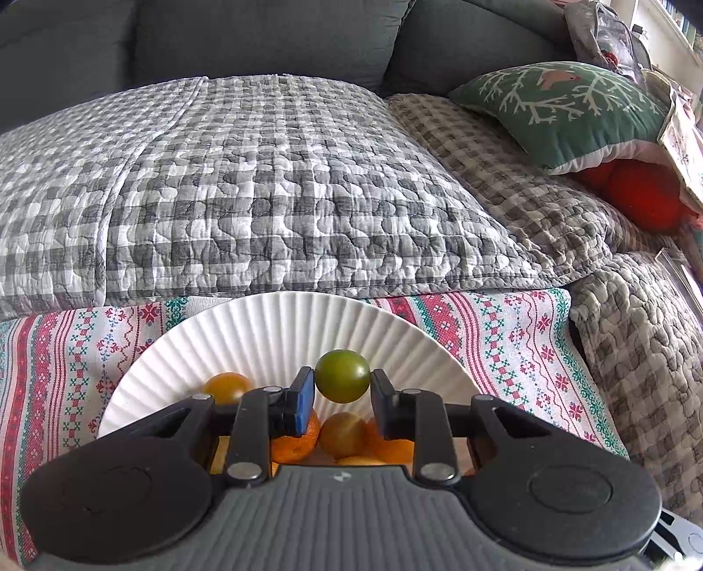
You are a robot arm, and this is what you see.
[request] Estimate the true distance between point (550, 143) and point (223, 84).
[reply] about 52.3 centimetres
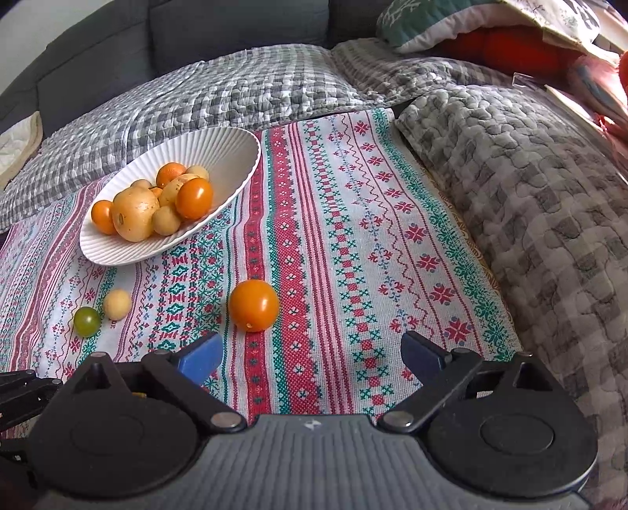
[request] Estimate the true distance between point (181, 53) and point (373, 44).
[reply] about 55.6 centimetres
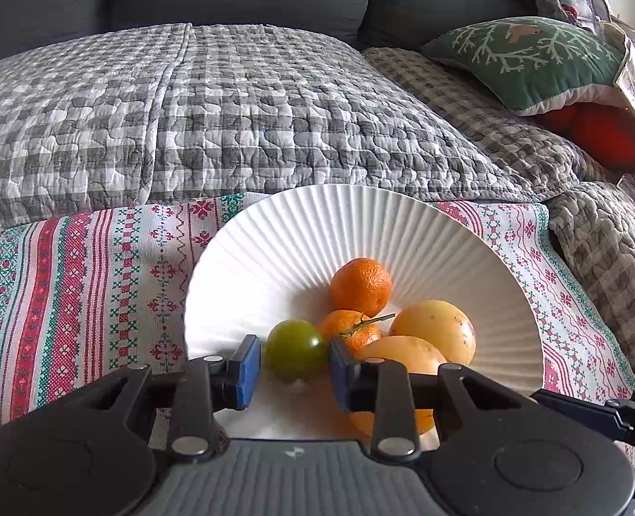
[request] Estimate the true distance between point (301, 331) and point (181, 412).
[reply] about 9.3 centimetres
